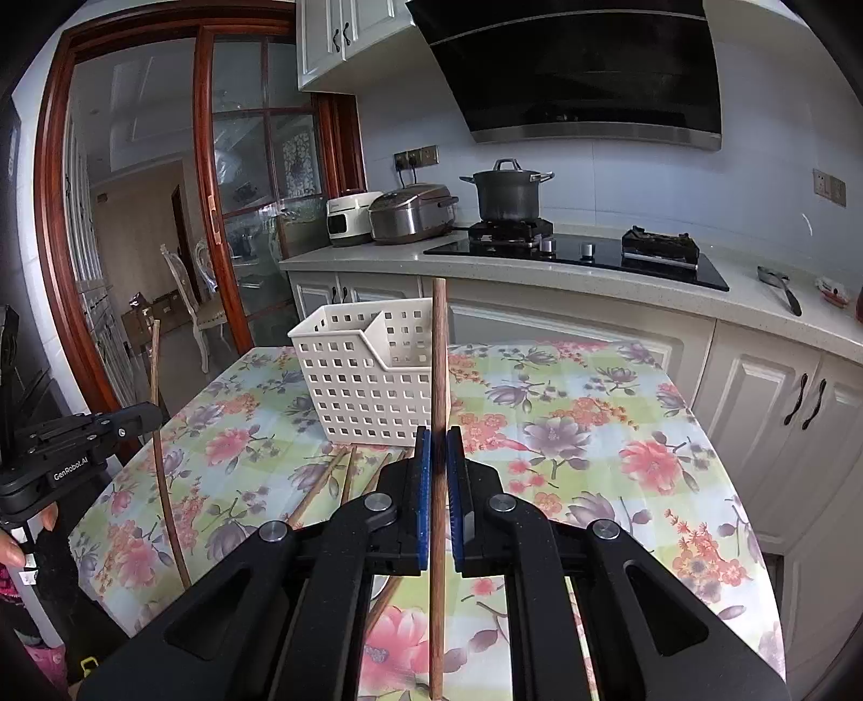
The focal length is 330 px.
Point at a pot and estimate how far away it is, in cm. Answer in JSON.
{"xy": [507, 196], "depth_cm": 85.1}
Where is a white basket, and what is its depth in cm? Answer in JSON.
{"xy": [364, 356], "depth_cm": 30.9}
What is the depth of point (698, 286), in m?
0.505
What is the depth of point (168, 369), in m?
2.521
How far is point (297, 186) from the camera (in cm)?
143.0
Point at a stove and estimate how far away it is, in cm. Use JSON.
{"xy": [642, 252], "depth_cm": 69.1}
